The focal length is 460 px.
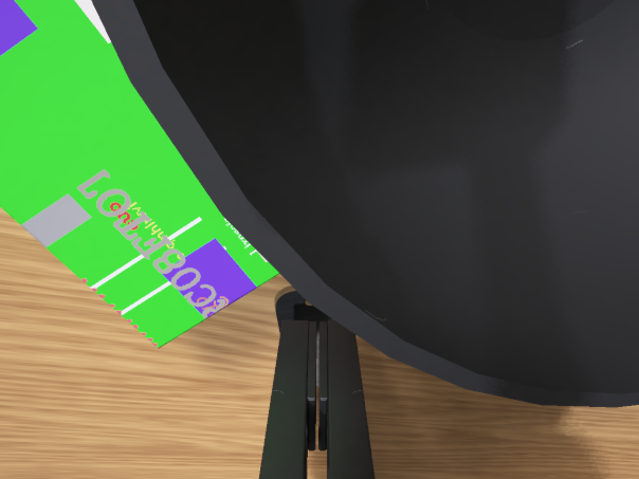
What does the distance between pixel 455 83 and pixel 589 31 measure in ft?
0.117

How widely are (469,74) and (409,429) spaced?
0.420 feet

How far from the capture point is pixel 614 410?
0.193 meters

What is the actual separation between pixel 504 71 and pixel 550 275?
5.0 cm

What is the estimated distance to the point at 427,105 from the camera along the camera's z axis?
104mm

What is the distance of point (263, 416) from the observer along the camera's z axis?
156 mm

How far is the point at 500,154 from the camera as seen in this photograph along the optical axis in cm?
10.8

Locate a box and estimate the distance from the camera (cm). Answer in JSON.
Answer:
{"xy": [99, 168], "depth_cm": 8.9}

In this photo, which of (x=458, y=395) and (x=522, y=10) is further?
(x=458, y=395)

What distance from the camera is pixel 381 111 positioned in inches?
3.76

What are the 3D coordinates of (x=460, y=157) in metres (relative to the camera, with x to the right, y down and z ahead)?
(0.032, -0.019, 0.104)

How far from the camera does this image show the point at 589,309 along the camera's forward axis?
0.291ft

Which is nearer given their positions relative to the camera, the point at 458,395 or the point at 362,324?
the point at 362,324

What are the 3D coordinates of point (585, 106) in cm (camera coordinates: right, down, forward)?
(6.5, -3.2, 11.3)

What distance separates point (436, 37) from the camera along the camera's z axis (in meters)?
0.104

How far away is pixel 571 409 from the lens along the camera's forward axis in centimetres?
18.7

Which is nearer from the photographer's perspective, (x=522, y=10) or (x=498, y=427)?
(x=522, y=10)

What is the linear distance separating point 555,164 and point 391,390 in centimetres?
9.3
